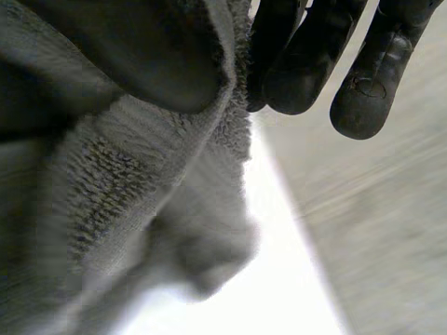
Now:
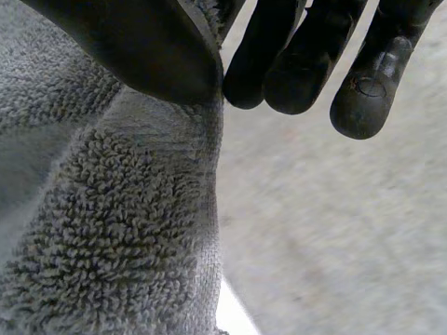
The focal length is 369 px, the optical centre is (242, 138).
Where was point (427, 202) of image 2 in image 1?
out of view
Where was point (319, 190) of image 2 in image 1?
out of view
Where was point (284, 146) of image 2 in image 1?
out of view
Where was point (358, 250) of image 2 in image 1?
out of view
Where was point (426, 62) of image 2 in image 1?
out of view
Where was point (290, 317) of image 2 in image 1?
out of view
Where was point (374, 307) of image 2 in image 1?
out of view
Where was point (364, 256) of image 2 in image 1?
out of view
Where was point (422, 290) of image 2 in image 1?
out of view
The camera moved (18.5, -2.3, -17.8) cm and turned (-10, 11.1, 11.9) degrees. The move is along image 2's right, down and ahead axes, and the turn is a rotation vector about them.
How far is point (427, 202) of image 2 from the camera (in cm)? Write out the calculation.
In image 1: out of view, so can't triangulate
Depth by eye: about 62.0 cm
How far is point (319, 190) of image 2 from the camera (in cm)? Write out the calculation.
In image 1: out of view, so can't triangulate
Depth by eye: about 68.1 cm
